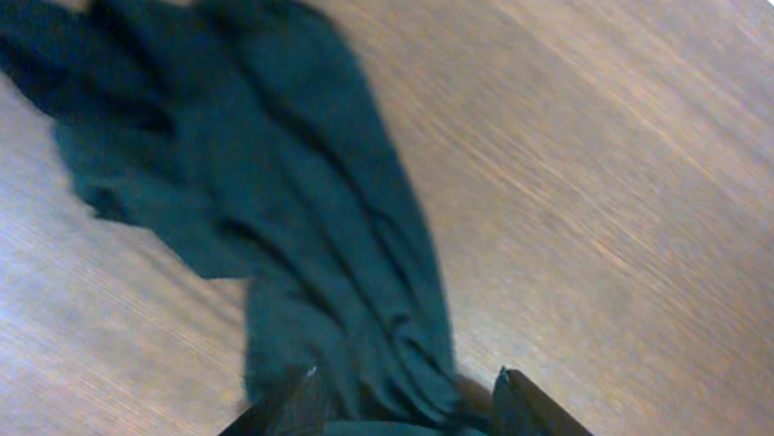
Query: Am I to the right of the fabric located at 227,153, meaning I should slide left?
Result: yes
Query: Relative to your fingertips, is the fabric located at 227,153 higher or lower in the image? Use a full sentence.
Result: In the image, the fabric located at 227,153 appears higher than the fingertips.
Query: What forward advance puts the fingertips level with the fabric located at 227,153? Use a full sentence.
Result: Ignoring sideways offset, the fabric located at 227,153 is ahead of the fingertips along the tool axis by 18.8 centimeters.
